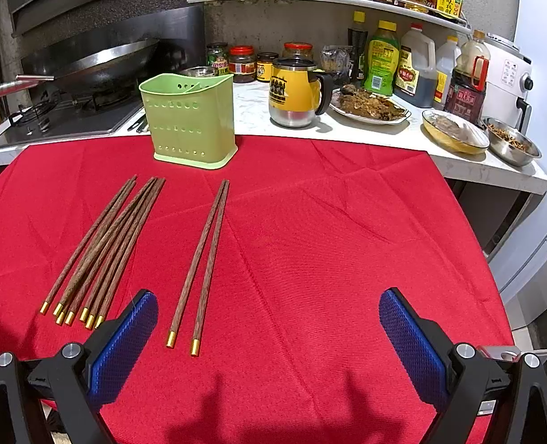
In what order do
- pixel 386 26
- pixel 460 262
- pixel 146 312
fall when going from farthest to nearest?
1. pixel 386 26
2. pixel 460 262
3. pixel 146 312

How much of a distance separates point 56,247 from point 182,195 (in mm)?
207

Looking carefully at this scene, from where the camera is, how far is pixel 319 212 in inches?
14.14

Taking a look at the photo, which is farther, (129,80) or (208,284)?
(129,80)

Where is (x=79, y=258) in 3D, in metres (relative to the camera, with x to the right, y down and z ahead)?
(-0.251, 0.049, 0.292)

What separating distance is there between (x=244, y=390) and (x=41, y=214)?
16.49 inches

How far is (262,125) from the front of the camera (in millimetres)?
550

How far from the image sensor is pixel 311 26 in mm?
682

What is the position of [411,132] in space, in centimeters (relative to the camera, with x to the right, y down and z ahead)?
(32.4, -20.6, 56.4)

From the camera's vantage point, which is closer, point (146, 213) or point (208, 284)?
point (208, 284)

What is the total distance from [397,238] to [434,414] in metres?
0.219

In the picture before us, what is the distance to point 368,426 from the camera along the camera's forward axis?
0.177m

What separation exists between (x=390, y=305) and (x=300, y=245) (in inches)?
8.65

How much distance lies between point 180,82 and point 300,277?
37.7 centimetres

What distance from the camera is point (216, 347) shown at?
0.231 meters

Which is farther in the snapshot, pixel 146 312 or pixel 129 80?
pixel 129 80

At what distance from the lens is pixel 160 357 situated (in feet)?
0.717

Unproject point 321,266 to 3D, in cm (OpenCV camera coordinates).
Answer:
(5.3, 4.9, 29.9)

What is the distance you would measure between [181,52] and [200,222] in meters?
0.730

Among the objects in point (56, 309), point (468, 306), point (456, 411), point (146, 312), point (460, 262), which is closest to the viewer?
point (456, 411)

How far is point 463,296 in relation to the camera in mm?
263

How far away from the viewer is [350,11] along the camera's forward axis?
628 mm

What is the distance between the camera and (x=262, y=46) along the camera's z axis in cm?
74.4
